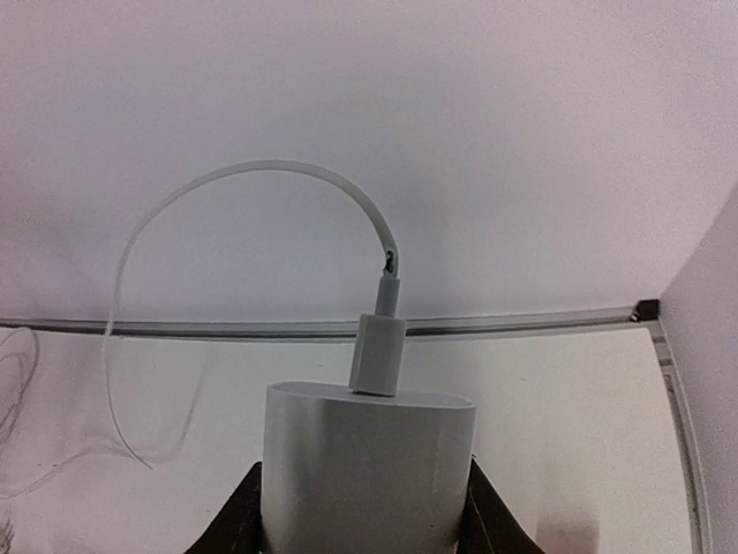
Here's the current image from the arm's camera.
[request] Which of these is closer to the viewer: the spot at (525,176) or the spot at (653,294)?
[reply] spot at (525,176)
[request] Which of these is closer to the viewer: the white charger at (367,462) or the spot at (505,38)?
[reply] white charger at (367,462)
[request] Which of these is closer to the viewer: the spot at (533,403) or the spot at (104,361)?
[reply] spot at (533,403)
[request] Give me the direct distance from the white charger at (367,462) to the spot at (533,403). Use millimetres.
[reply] 328
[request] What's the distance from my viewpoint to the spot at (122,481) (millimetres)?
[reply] 327
